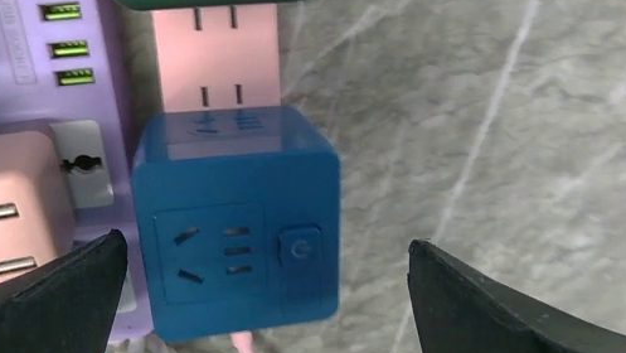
Measured from the gripper's fingertips, the farther of the blue cube plug located at (234, 225) and the pink power strip located at (219, 61) is the pink power strip.
Between the pink adapter located at (4, 212) and the purple USB strip located at (17, 23), the object the gripper's fingertips would have to travel farther to reach is the purple USB strip.
